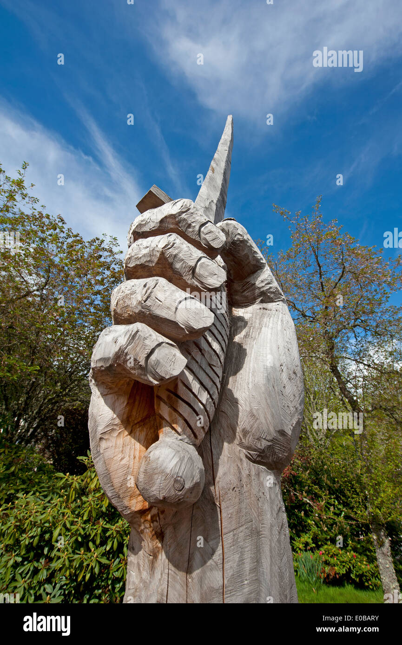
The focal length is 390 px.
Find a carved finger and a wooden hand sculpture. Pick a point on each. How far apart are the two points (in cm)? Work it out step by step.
Carved finger: at (160, 308), depth ≈ 176.2 cm
Wooden hand sculpture: at (198, 403), depth ≈ 189.8 cm
Difference in the image plane ≈ 48.3 cm
Depth difference = 189.8 - 176.2 = 13.6 cm
Distance = √(difference in the image plane² + depth difference²) = √(48.3² + 13.6²) = 50.2 cm
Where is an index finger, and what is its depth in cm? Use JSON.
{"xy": [180, 225], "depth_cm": 200.1}
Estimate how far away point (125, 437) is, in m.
1.908
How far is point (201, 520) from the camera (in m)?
1.962
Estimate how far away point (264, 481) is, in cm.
206.1
